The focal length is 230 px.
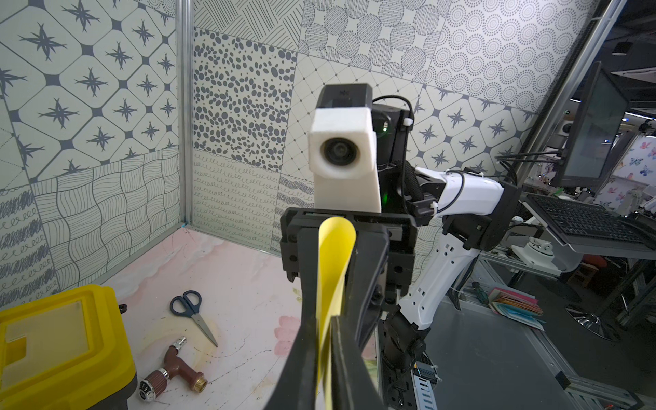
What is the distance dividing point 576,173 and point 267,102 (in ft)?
2.630

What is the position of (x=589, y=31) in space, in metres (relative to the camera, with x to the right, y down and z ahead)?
(0.613, -0.361, 0.529)

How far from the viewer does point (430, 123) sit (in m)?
0.662

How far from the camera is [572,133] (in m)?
0.470

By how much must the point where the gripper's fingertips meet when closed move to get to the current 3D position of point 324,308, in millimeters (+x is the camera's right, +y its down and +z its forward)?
(0, -7, 2)

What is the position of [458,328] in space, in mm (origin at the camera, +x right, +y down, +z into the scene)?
(418, 374, 713)

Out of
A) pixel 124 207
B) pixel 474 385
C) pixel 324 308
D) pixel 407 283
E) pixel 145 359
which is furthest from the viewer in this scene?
pixel 124 207

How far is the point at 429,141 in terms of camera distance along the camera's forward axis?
68.1 centimetres

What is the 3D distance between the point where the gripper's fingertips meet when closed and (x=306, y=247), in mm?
57

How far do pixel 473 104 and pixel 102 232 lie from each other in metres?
1.027

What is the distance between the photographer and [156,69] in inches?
24.83

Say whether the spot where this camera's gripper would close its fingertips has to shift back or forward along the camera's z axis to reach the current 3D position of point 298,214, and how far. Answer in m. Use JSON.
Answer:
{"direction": "forward", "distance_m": 0.077}

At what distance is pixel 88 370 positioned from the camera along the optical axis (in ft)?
0.922

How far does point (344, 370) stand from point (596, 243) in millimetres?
817

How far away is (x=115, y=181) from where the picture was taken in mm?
589

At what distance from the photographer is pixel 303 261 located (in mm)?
141

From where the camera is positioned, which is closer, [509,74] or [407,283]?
[407,283]

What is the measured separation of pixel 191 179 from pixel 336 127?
886mm

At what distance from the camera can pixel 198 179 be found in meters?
0.853

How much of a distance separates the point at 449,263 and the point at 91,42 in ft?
2.733

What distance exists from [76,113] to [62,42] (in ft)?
0.392

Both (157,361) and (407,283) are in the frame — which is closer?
(407,283)

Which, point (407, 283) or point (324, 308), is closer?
point (324, 308)

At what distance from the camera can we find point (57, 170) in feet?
1.519

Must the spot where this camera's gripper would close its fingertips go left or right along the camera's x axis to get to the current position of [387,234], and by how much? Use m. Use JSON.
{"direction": "right", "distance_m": 0.041}

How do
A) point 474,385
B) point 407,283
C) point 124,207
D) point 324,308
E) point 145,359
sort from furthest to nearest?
point 124,207
point 474,385
point 145,359
point 407,283
point 324,308

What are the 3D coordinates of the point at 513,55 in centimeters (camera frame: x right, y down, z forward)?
(47.8, -34.0, 58.0)
